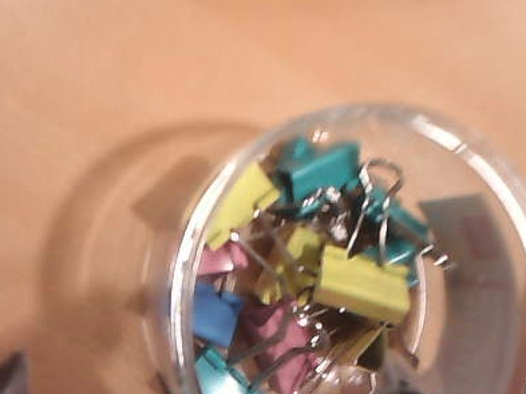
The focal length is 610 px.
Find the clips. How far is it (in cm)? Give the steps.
Location: (358, 282)
Endpoints: (319, 273), (410, 300)
Apparent span = √((410 − 319)² + (300 − 273)²) = 95 px
True span ≈ 2.7 cm
Depth = focal length × true span / apparent span = 610 × 2.7 / 95 = 17.3 cm
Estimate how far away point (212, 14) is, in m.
0.21
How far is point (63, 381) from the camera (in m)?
0.17
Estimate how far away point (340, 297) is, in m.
0.17
